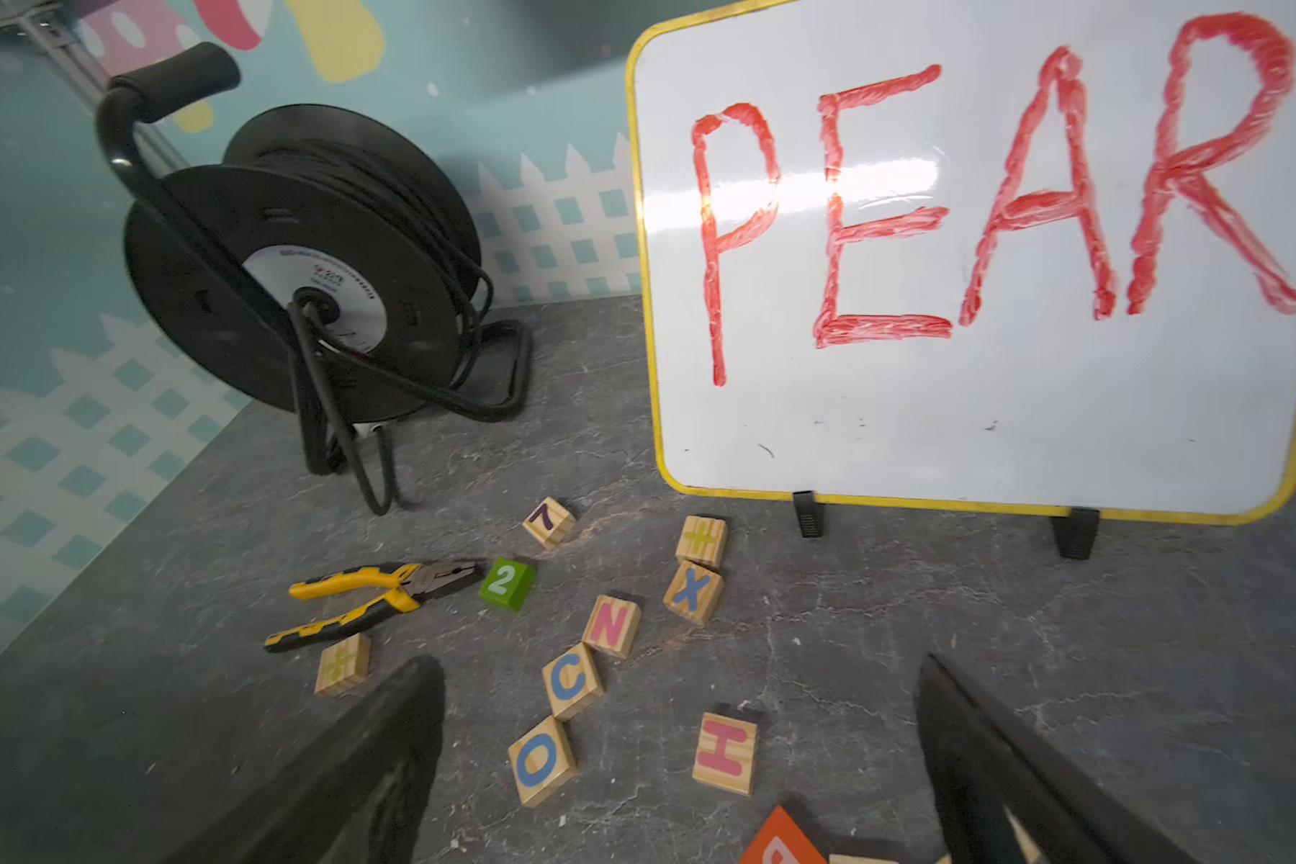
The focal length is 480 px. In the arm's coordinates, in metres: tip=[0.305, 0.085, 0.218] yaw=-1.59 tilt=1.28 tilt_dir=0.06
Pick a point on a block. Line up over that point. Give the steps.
Block: at (722, 769)
Going straight down, the gripper lands at: (785, 850)
Error right in the picture ≈ -0.029 m
Error up in the picture ≈ 0.031 m
Picture right, in the arm's axes = (cos(yaw), sin(yaw)) = (cos(-1.59), sin(-1.59)) = (-0.019, -1.000)
Picture up, in the arm's axes = (-sin(yaw), cos(yaw)) = (1.000, -0.019)
Move = error right × picture right + error up × picture up = -0.029 × (-0.019, -1.000) + 0.031 × (1.000, -0.019) = (0.032, 0.028) m
New position = tip + move = (0.305, 0.085) + (0.032, 0.028) = (0.337, 0.113) m
Length of the move = √(0.032² + 0.028²) = 0.043 m
Lined up before the move (within 0.02 m)? 0.043 ≥ 0.02, so no
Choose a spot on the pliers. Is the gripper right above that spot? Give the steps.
Pliers: at (415, 583)
Going straight down, the gripper lands at: (785, 850)
Error right in the picture ≈ -0.266 m
Error up in the picture ≈ 0.156 m
Picture right, in the arm's axes = (cos(yaw), sin(yaw)) = (cos(-1.59), sin(-1.59)) = (-0.019, -1.000)
Picture up, in the arm's axes = (-sin(yaw), cos(yaw)) = (1.000, -0.019)
Move = error right × picture right + error up × picture up = -0.266 × (-0.019, -1.000) + 0.156 × (1.000, -0.019) = (0.161, 0.263) m
New position = tip + move = (0.305, 0.085) + (0.161, 0.263) = (0.466, 0.348) m
Length of the move = √(0.161² + 0.263²) = 0.308 m
Lined up (within 0.02 m)? 0.308 ≥ 0.02, so no
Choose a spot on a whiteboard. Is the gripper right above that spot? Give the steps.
Whiteboard: at (1073, 400)
Going straight down, the gripper lands at: (785, 850)
Error right in the picture ≈ 0.194 m
Error up in the picture ≈ 0.173 m
Picture right, in the arm's axes = (cos(yaw), sin(yaw)) = (cos(-1.59), sin(-1.59)) = (-0.019, -1.000)
Picture up, in the arm's axes = (-sin(yaw), cos(yaw)) = (1.000, -0.019)
Move = error right × picture right + error up × picture up = 0.194 × (-0.019, -1.000) + 0.173 × (1.000, -0.019) = (0.169, -0.197) m
New position = tip + move = (0.305, 0.085) + (0.169, -0.197) = (0.474, -0.112) m
Length of the move = √(0.169² + (-0.197)²) = 0.260 m
Lined up (within 0.02 m)? 0.260 ≥ 0.02, so no
